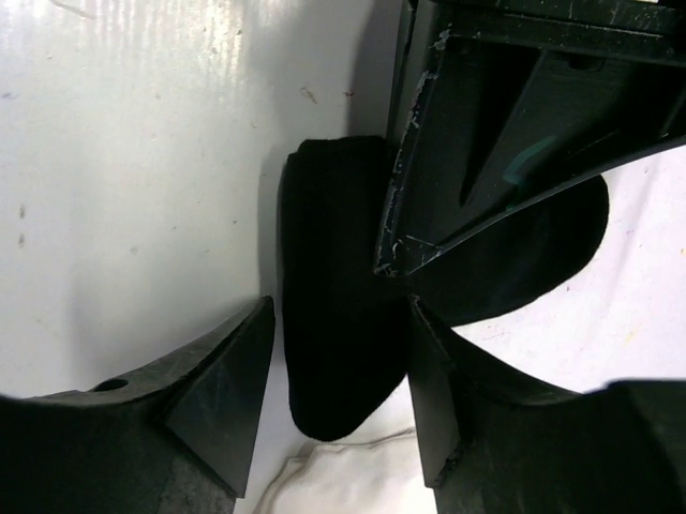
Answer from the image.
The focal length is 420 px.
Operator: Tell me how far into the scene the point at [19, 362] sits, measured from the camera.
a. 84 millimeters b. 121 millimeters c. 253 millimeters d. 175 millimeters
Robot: b
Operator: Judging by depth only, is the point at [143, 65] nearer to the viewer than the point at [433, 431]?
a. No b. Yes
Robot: a
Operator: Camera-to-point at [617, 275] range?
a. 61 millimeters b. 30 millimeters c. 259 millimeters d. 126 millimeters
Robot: c
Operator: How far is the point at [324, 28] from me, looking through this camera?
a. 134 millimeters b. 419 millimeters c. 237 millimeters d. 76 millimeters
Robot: a
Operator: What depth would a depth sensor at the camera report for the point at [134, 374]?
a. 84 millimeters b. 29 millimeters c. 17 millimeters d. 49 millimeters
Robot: a
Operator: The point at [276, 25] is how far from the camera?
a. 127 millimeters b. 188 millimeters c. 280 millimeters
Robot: a
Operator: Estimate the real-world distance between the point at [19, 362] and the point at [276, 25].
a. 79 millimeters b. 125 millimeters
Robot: b
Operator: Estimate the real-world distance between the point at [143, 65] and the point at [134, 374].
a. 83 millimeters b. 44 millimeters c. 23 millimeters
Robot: a
